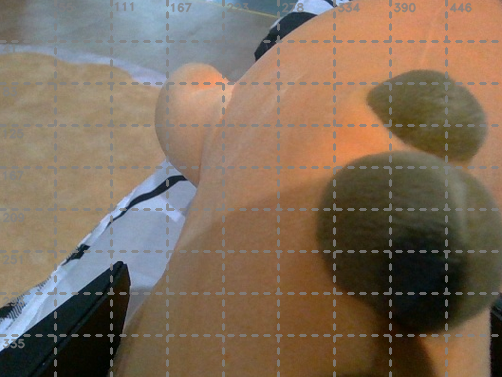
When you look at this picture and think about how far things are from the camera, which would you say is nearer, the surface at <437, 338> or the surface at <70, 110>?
The surface at <437, 338> is closer.
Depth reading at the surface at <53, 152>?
That's 107 cm.
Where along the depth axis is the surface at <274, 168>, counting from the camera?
Its depth is about 7 cm.
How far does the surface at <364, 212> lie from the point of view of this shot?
Estimated at 7 cm.
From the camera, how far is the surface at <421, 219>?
6 cm.
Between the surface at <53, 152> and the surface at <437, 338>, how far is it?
Estimated: 117 cm.
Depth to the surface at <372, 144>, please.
Approximately 7 cm.
